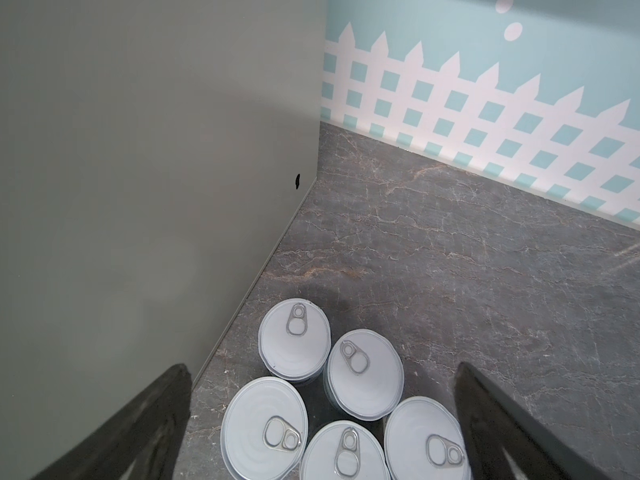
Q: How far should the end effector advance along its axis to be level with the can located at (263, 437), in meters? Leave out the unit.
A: 0.068
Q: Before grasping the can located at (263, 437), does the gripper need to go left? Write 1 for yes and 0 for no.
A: 1
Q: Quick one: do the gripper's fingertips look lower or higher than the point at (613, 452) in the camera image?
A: higher
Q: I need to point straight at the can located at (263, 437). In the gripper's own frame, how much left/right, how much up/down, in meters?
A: left 0.048, then down 0.163
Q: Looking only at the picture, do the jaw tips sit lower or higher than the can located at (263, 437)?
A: higher
